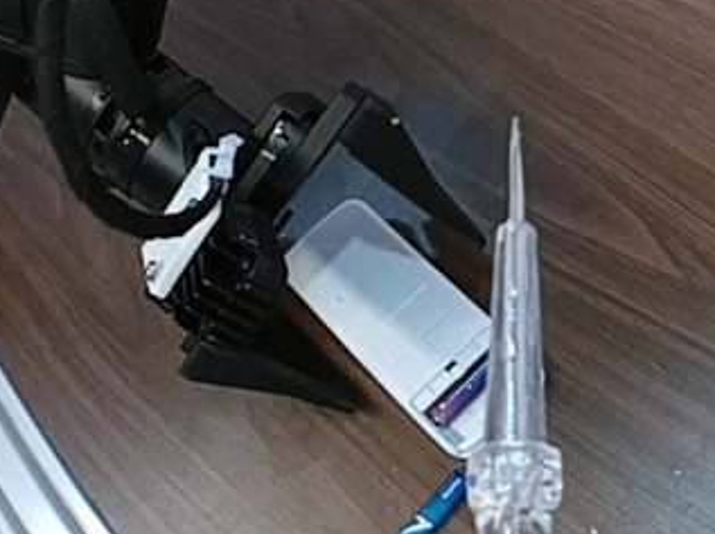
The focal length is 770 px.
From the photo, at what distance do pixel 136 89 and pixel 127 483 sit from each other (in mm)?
194

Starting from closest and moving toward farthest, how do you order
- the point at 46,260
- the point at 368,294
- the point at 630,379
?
the point at 630,379 → the point at 368,294 → the point at 46,260

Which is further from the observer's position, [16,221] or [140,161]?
[16,221]

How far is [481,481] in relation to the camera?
3.56 inches

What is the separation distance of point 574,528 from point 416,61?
26.1cm

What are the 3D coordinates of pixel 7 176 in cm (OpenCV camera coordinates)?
(-23.9, -5.4, 48.3)

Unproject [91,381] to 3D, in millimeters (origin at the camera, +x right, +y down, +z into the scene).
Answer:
(-143, 63, 394)

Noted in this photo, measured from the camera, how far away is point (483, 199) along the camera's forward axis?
1.211 ft

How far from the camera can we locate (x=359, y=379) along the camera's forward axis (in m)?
0.350

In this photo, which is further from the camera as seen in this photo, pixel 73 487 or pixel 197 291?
pixel 73 487

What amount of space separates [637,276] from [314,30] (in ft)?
0.806

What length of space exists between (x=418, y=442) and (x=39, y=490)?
8.11 inches

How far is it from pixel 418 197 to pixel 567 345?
0.319 ft

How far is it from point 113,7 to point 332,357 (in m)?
0.187

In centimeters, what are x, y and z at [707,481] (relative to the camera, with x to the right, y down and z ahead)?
(13.9, 9.2, 28.4)

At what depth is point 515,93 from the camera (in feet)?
1.276

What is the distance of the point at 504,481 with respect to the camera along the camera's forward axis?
8.8 centimetres

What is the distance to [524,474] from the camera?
0.088m

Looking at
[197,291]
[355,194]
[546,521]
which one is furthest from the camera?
[355,194]

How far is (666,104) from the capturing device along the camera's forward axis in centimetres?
36.0

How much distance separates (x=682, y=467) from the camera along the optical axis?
0.950 ft

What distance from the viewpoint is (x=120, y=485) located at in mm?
364

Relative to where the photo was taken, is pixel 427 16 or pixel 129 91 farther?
pixel 427 16
